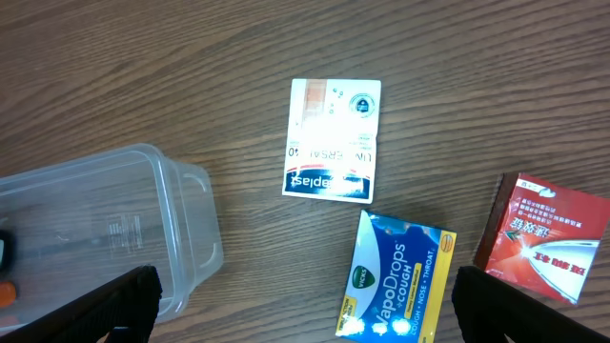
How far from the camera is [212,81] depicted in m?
0.34

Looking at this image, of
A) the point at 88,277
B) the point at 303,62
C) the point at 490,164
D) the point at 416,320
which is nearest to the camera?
the point at 416,320

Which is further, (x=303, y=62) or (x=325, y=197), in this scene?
(x=303, y=62)

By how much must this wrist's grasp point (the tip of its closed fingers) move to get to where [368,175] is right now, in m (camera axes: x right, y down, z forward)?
(0.056, -0.030, 0.169)

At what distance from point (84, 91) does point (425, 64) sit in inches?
15.12

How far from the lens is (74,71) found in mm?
369

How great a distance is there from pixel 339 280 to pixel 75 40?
415mm

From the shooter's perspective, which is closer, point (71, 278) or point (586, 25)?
point (586, 25)

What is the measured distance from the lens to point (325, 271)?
0.30 m

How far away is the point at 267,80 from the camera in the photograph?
0.32 meters

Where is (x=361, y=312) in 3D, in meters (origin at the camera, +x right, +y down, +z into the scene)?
(0.051, 0.123, 0.265)

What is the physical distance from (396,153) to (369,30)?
4.97 inches

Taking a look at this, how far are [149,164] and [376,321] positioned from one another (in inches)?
11.13

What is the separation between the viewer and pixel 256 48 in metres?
0.33

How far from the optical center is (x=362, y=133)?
26.6cm

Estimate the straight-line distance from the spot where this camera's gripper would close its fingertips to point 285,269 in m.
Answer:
0.23

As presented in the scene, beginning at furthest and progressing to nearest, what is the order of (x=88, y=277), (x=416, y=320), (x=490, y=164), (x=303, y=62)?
(x=88, y=277), (x=303, y=62), (x=490, y=164), (x=416, y=320)

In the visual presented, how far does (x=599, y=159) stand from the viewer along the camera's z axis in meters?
0.27

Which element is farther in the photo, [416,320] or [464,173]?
[464,173]

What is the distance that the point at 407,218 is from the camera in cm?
29.1

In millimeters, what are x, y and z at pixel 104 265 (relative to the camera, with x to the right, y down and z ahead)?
(-223, 107, 346)

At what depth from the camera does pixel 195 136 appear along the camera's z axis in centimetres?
33.5

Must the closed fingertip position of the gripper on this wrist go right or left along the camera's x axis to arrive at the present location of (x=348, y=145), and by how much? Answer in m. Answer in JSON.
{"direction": "right", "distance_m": 0.040}

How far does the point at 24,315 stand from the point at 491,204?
1.717 feet

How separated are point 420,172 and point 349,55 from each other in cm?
13.5

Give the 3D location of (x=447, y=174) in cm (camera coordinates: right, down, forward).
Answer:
(13.5, 0.4, 28.7)

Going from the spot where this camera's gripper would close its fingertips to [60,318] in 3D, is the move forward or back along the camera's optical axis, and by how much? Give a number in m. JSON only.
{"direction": "back", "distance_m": 0.032}
